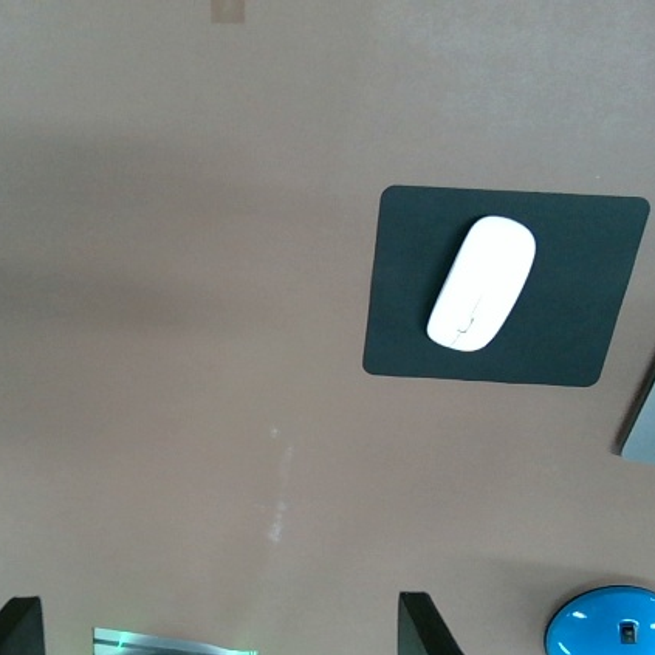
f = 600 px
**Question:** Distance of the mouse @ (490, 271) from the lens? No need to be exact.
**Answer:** 47 cm.

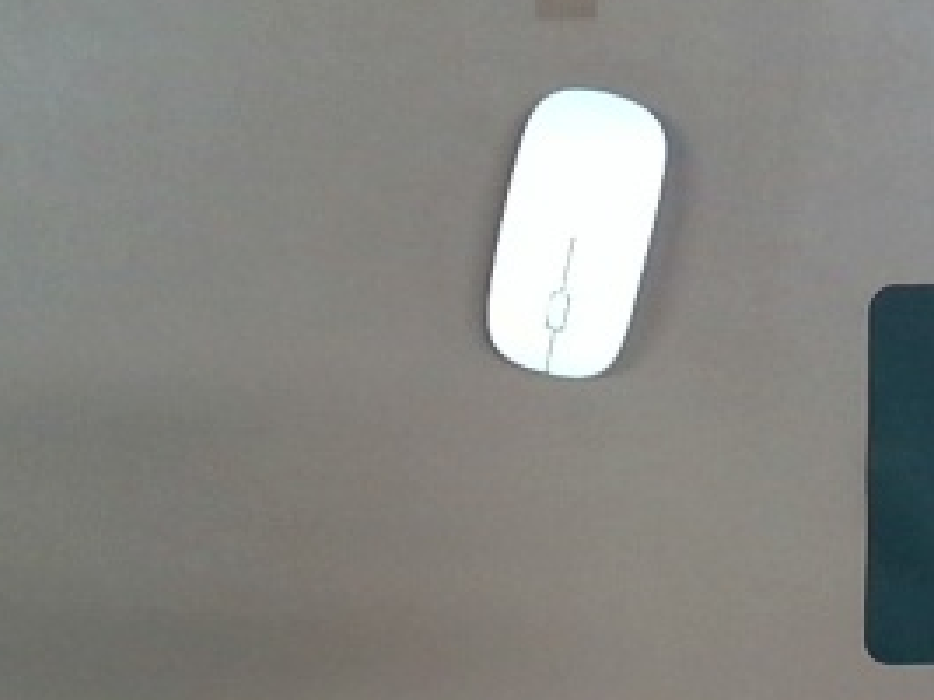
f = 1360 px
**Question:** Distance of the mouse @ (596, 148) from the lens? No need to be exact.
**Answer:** 54 cm.

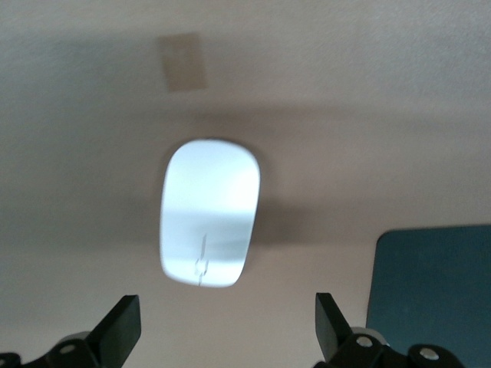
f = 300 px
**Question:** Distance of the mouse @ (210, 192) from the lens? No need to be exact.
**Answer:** 20 cm.

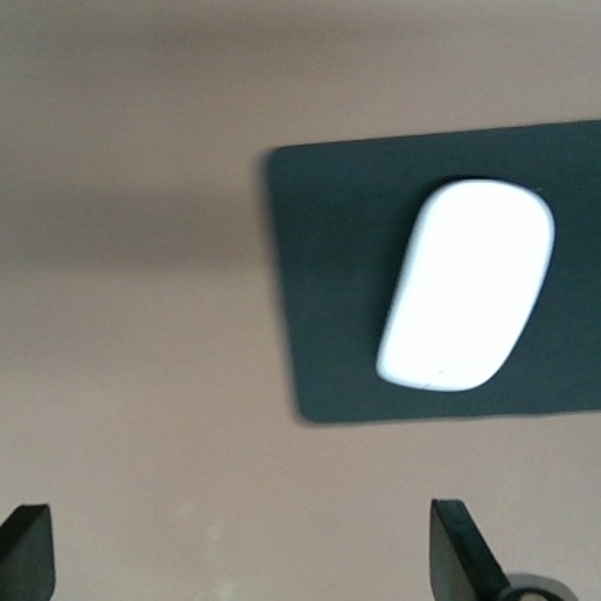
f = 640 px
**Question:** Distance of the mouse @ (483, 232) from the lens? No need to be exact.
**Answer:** 27 cm.

